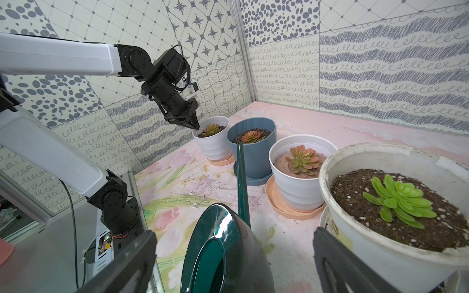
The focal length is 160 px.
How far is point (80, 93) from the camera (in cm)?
55.2
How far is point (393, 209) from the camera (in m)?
0.206
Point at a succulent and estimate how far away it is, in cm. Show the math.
Location: (303, 162)
Endpoints: (297, 173), (307, 149)
Apparent size = sqrt((307 - 297)**2 + (173 - 149)**2) = 26 px
Real size ~ 4.9 cm
Depth = focal length * real size / apparent size = 160 * 4.9 / 26 = 30.2 cm
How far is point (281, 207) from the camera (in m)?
0.379
